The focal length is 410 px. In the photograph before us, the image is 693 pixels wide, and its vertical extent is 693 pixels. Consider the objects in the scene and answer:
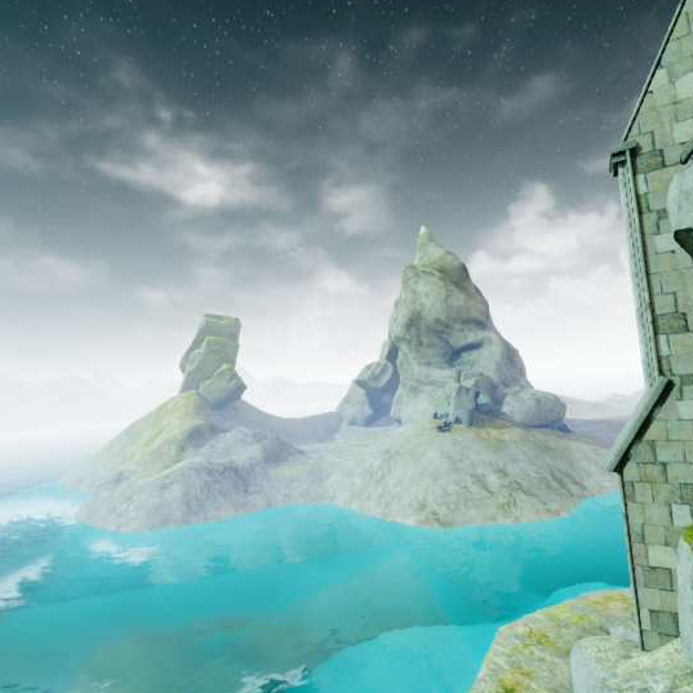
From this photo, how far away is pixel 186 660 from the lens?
80.9 feet

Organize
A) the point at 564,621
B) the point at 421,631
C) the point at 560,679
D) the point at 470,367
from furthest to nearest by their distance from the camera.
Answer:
the point at 470,367 → the point at 421,631 → the point at 564,621 → the point at 560,679

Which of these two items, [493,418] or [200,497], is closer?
[200,497]

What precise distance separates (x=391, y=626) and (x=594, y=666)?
21481mm

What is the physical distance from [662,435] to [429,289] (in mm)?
48193

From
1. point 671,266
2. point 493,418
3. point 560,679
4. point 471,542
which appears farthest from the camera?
point 493,418

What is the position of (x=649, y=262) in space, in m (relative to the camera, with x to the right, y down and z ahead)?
(6.07, -1.66, 8.29)

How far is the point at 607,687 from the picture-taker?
6.38 meters

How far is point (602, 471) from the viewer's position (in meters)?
38.8

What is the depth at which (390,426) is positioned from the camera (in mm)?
65813

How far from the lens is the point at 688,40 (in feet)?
26.8

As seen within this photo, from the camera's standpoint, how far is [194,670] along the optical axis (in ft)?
77.9

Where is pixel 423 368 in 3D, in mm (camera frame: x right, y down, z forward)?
(9686, 2839, 51519)

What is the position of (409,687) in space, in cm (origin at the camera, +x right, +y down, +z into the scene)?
(250, 1351, 1595)

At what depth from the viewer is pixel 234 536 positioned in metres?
35.2

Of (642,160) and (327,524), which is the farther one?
(327,524)

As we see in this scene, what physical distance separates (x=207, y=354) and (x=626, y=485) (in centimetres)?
6862

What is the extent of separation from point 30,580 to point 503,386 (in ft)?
163

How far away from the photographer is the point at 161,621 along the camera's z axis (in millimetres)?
28585

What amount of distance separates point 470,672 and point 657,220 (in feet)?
58.0

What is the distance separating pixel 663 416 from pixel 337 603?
25591mm

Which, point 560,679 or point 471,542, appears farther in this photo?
point 471,542

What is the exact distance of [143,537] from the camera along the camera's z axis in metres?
35.3
